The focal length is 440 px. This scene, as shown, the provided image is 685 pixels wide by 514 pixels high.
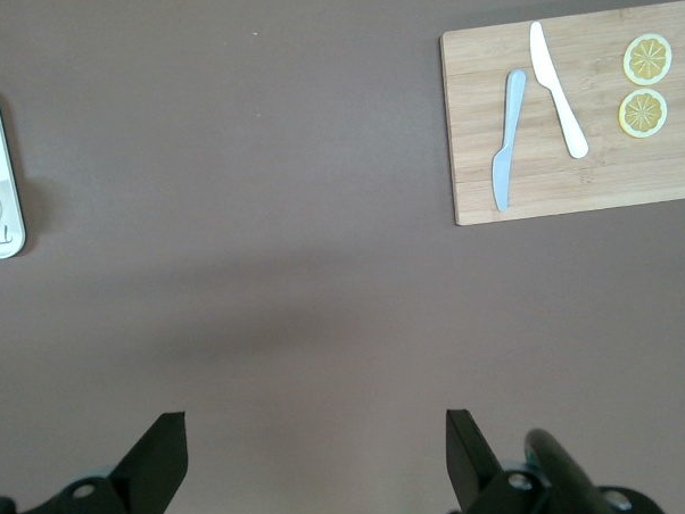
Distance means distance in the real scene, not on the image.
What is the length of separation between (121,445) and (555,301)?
646 mm

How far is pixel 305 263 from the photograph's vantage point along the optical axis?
58.9 cm

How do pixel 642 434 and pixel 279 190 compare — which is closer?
pixel 279 190

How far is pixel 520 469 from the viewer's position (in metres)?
0.11

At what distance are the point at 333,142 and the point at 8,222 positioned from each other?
44.2 centimetres

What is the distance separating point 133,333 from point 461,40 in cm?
57.5

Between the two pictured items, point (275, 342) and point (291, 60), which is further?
point (275, 342)

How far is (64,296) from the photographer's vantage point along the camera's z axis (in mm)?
598

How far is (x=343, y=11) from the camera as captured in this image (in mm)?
540

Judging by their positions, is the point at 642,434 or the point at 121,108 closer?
the point at 121,108

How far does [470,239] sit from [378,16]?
11.98 inches

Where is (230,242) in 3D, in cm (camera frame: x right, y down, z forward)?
(-14.9, -1.9, 58.5)

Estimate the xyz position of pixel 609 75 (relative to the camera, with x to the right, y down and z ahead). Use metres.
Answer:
(0.332, -0.226, 0.540)

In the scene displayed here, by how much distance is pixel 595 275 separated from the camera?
0.59 meters

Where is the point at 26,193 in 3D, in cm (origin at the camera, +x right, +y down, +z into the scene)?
(-41.6, -8.3, 57.7)

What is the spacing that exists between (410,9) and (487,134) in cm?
18.1

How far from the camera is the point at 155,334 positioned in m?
0.61

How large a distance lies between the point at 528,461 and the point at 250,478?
605 mm

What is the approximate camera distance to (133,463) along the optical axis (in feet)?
0.38

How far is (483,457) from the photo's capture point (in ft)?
0.39

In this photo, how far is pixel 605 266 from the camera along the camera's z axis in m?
0.59
